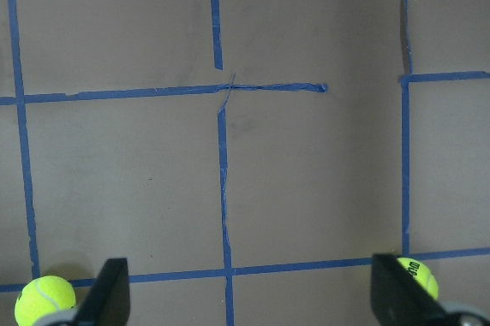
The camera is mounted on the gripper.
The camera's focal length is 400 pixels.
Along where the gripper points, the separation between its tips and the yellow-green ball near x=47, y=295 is 275 mm.
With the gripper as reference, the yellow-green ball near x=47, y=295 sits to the left.
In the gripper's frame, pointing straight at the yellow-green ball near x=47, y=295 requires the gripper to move down.
